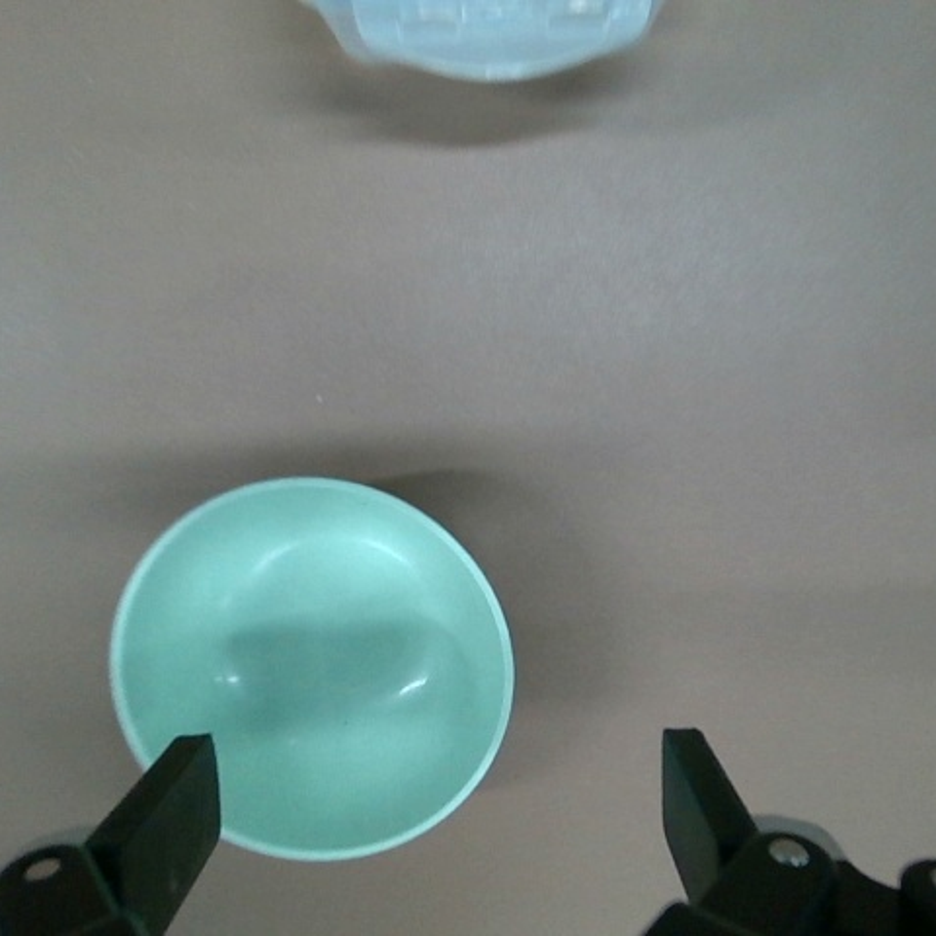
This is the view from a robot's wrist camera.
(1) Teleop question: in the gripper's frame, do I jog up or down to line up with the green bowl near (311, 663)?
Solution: down
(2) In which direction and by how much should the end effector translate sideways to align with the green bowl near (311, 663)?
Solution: 59 millimetres to the left
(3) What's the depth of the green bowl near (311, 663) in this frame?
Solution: 299 millimetres
